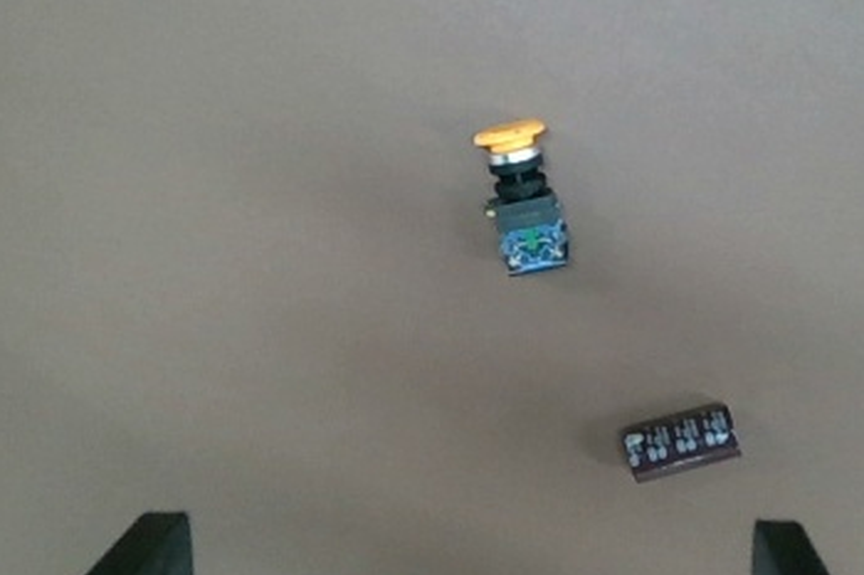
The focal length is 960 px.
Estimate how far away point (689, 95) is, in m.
0.53
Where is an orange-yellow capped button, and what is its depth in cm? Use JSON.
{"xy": [519, 196], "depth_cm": 52.0}
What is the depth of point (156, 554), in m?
0.14
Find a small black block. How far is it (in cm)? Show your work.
Position in the image: (682, 442)
Opposite edges: (626, 455), (734, 427)
Size in pixels = sqrt((734 - 626)^2 + (455 - 427)^2) = 112 px
Real size: about 6.2 cm
Depth = focal length * real size / size in pixels = 960 * 6.2 / 112 = 53.1 cm
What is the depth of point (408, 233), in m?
0.55
